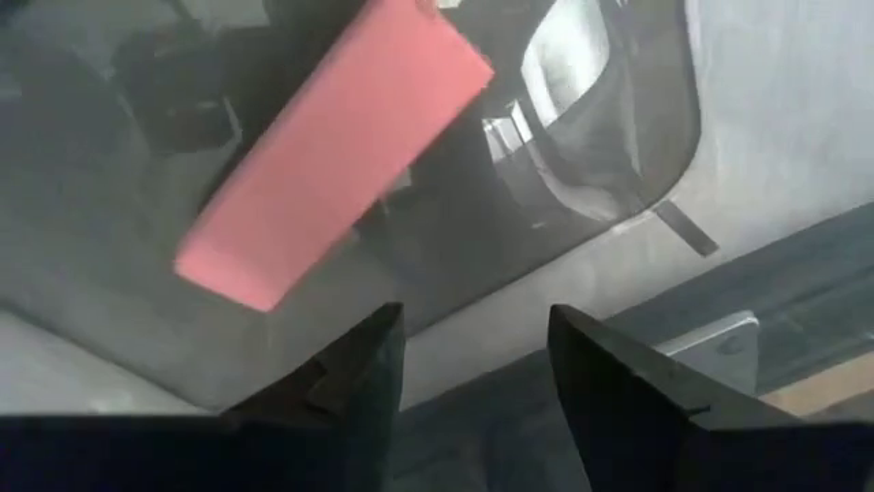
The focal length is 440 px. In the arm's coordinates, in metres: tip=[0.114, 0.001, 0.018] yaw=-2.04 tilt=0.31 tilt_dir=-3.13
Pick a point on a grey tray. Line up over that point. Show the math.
Grey tray: pixel (544, 256)
Going straight down, the gripper lands at: (459, 251)
Gap right in the picture ≈ 0.028 m
Gap up in the picture ≈ -0.006 m
Picture right, in the arm's axes = (cos(yaw), sin(yaw)) = (cos(-2.04), sin(-2.04)) = (-0.452, -0.892)
Picture up, in the arm's axes = (-sin(yaw), cos(yaw)) = (0.892, -0.452)
Move = gap right × picture right + gap up × picture up = 0.028 × (-0.452, -0.892) + (-0.006) × (0.892, -0.452) = (-0.018, -0.022) m
Goal = tip + move = (0.114, 0.001) + (-0.018, -0.022) = (0.096, -0.021) m
Length of the move = √((-0.018)² + (-0.022)²) = 0.028 m
Lined up already (within 0.02 m)? 0.028 ≥ 0.02, so no
